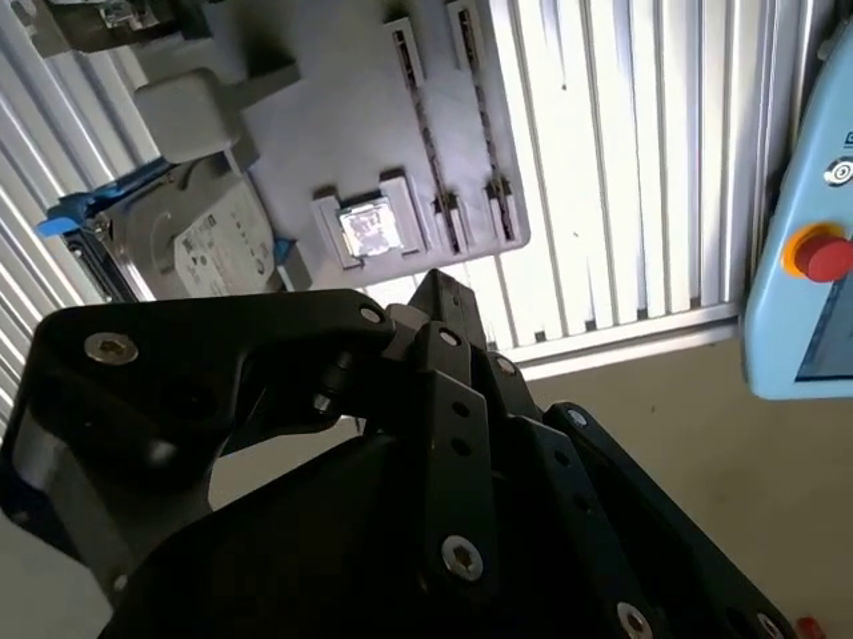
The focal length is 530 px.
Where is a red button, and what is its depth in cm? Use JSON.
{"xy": [824, 256], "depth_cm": 31.2}
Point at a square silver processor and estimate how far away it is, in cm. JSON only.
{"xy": [368, 222], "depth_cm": 34.8}
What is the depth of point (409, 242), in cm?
35.9
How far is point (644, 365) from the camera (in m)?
0.438
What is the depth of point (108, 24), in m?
0.231
